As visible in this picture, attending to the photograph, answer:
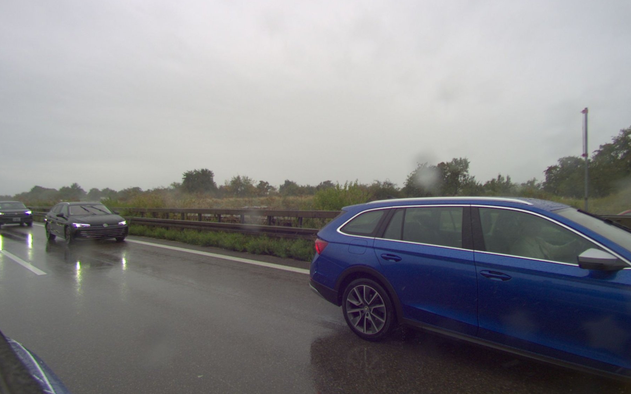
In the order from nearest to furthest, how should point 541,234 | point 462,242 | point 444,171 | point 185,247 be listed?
point 541,234 < point 462,242 < point 185,247 < point 444,171

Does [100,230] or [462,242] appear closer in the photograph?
[462,242]

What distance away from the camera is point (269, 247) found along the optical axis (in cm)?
950

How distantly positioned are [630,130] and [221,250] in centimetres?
7229

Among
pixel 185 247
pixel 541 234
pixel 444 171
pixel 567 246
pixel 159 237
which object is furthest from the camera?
pixel 444 171

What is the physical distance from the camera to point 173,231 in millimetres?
14071

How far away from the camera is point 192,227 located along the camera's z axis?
1277cm

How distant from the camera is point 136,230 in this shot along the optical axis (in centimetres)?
1545

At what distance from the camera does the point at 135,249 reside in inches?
452

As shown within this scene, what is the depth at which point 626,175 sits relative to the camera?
54.9 meters

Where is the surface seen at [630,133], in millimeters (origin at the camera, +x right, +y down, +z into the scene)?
(51675, -10091, 57106)

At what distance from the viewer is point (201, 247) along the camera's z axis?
1183cm

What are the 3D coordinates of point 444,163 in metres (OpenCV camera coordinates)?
(26.27, -6.65, 71.16)

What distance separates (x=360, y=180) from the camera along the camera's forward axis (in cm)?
1110

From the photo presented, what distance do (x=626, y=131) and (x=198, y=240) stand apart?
72.9 meters

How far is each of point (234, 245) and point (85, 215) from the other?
6952 mm

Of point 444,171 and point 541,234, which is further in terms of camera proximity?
point 444,171

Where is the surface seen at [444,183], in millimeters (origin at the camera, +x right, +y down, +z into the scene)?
(26706, -2751, 72170)

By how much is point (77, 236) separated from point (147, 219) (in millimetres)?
3185

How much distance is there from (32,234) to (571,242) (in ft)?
70.8

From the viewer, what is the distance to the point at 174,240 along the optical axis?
43.8 feet

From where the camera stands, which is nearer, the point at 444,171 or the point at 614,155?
the point at 614,155

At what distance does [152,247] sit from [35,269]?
360 cm
